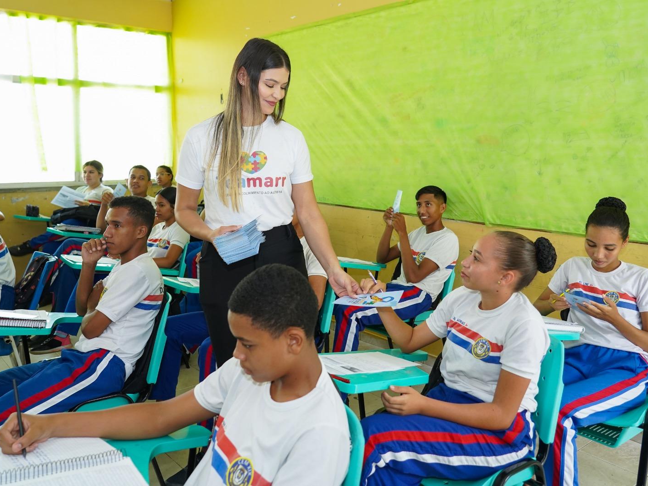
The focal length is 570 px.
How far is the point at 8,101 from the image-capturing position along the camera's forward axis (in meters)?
5.85

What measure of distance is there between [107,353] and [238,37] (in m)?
4.24

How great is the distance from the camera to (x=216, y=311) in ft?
5.88

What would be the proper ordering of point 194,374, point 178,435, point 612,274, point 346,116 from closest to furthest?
point 178,435, point 612,274, point 194,374, point 346,116

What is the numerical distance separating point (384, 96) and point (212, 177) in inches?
97.6

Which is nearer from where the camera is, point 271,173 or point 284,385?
point 284,385

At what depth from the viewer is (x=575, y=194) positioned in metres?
2.97

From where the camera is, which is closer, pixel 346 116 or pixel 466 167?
pixel 466 167

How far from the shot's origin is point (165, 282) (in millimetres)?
3033

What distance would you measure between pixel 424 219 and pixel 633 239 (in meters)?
1.16

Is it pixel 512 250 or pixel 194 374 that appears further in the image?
pixel 194 374

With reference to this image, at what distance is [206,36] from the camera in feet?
19.9

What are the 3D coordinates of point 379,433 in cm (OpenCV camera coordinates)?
(14, 48, 145)

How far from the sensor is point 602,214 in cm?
226

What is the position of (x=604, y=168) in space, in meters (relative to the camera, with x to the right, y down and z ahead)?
(1.40, -0.37, 2.84)

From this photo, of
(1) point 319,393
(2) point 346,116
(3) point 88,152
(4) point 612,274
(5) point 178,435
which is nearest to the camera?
(1) point 319,393

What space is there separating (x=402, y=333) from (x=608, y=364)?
94 cm

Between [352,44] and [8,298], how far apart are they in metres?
2.84

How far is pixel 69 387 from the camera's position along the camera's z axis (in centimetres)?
185

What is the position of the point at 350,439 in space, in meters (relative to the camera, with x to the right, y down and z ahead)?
(0.05, 0.37, 1.08)

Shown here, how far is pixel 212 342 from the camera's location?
184 centimetres

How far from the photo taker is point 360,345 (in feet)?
13.9

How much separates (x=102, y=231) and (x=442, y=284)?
120 inches
